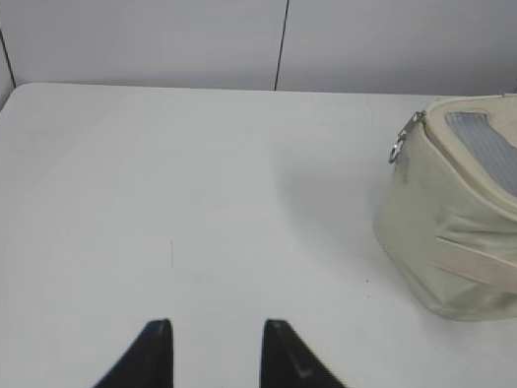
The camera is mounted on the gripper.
(1) Looking at this frame, how far are the fingertips from the bag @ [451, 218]? (Unit: m) Number only.
Solution: 0.325
